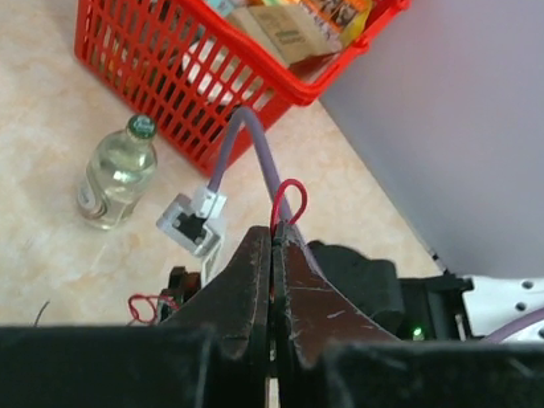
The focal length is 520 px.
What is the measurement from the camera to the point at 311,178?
0.790 metres

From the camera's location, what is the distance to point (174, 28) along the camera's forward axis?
55.8 cm

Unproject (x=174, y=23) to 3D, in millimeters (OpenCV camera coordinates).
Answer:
(-106, -196, 548)

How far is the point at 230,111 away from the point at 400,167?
0.423 m

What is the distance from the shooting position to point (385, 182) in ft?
3.075

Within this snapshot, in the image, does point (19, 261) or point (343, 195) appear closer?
point (19, 261)

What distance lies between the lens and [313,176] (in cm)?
79.3

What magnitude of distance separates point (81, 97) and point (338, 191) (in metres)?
0.396

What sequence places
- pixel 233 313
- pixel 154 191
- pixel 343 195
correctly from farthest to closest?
1. pixel 343 195
2. pixel 154 191
3. pixel 233 313

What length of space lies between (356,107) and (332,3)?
0.632 ft

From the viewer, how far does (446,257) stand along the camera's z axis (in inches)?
35.45

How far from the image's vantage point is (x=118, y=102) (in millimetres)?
684

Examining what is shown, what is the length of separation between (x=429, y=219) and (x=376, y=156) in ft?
0.468

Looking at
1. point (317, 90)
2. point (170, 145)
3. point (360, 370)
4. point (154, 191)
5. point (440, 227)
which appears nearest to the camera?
point (360, 370)

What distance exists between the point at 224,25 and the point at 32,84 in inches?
11.63

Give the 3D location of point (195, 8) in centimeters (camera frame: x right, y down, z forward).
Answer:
(-7.3, -18.6, 48.2)

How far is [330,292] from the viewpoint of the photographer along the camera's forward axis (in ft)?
0.317

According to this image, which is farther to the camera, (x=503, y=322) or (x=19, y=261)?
(x=19, y=261)

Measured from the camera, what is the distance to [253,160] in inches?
29.47

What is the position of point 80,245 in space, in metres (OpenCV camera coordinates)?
(-0.210, 0.045, 0.567)

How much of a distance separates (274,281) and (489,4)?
74.8 centimetres

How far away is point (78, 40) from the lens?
0.647 metres

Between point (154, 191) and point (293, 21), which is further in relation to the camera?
point (293, 21)
